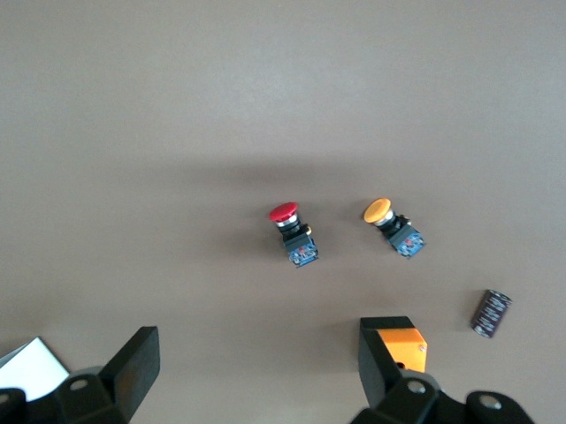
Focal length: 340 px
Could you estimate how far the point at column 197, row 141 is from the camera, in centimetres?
42 centimetres
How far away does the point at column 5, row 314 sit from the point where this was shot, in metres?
0.48 metres
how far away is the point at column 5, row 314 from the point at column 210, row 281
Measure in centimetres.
29 centimetres
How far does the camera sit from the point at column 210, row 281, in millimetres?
471 millimetres
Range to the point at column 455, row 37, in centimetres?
40 centimetres
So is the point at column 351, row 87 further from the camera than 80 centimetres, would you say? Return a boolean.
false
